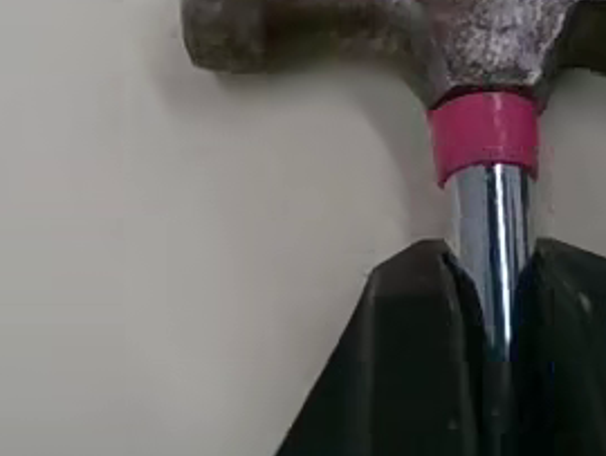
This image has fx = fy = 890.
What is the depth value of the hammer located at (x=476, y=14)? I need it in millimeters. 98 millimeters from the camera.
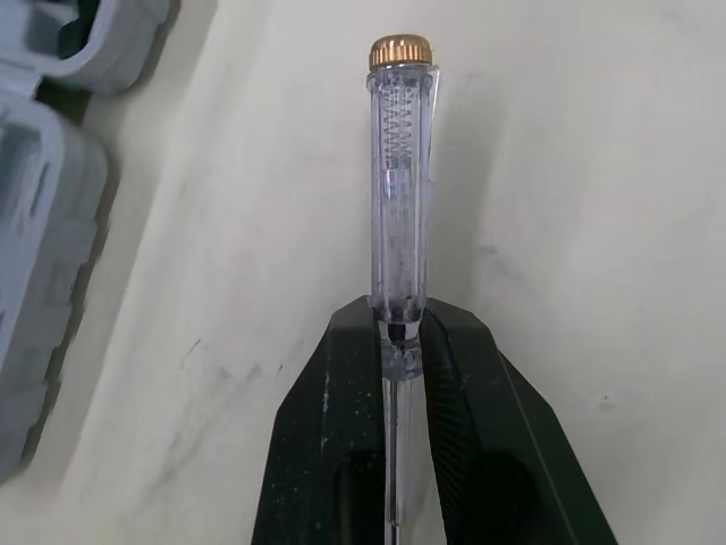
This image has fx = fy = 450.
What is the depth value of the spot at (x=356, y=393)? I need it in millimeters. 64 millimeters from the camera.
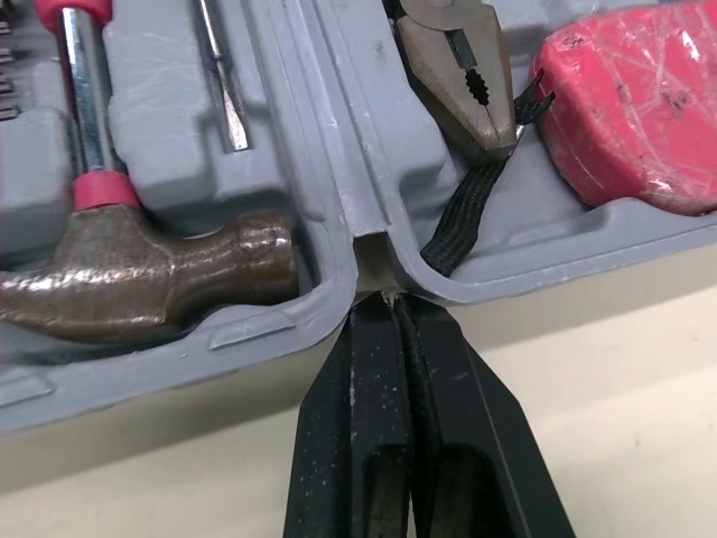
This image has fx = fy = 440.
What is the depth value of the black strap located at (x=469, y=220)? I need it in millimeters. 99 millimeters from the camera.
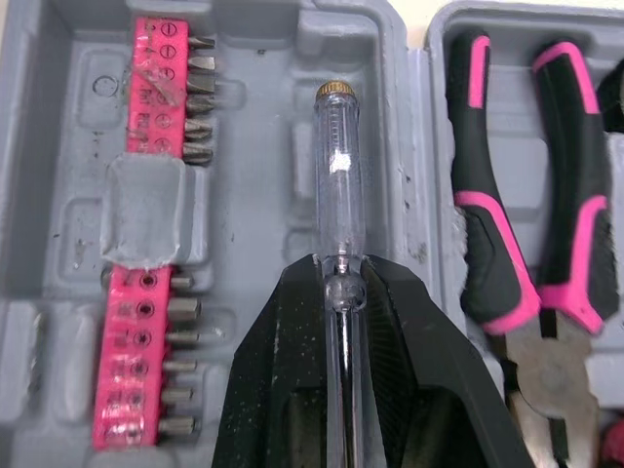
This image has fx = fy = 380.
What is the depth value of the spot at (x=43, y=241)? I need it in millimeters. 111 millimeters from the camera.
